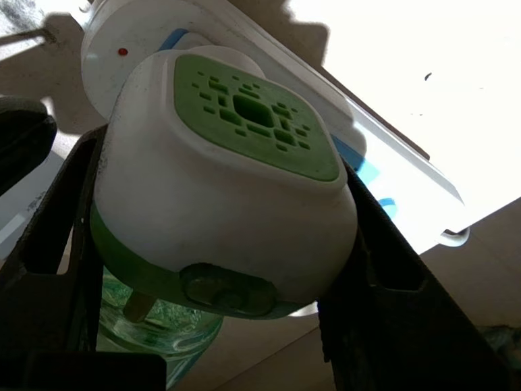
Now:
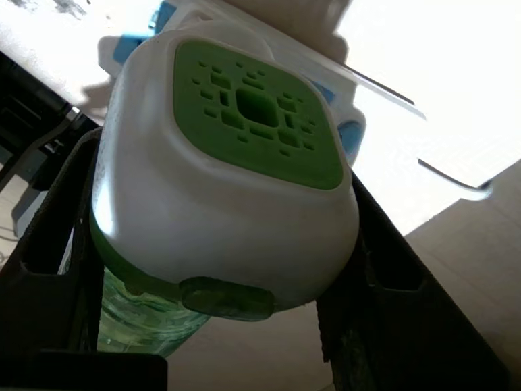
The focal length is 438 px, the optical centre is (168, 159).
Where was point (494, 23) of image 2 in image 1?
[502, 75]
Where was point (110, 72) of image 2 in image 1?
hidden
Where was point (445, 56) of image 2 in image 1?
[449, 106]
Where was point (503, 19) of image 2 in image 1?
[511, 72]
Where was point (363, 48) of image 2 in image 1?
[366, 94]
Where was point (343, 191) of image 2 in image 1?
on the gripper
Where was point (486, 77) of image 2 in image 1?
[486, 129]
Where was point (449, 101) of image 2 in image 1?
[446, 151]
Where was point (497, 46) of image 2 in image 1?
[502, 99]
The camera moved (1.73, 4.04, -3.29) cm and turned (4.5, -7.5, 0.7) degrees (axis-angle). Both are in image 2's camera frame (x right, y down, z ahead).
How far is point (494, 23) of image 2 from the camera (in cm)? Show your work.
Match in image 1: (502, 75)
Lens distortion: too large to triangulate
Depth by eye ≈ 20.9 cm
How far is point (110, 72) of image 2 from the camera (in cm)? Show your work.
Match in image 1: hidden, so can't triangulate
Depth by eye ≈ 24.3 cm
